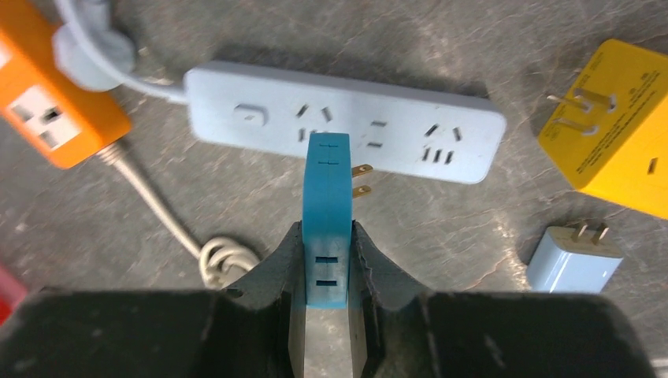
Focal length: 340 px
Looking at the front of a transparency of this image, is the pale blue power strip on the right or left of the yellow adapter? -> left
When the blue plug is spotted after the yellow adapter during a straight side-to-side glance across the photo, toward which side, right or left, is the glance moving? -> left
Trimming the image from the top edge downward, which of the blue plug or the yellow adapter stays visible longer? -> the blue plug
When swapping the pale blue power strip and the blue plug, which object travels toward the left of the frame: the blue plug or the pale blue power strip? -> the pale blue power strip
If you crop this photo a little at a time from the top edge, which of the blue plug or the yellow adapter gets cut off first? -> the yellow adapter
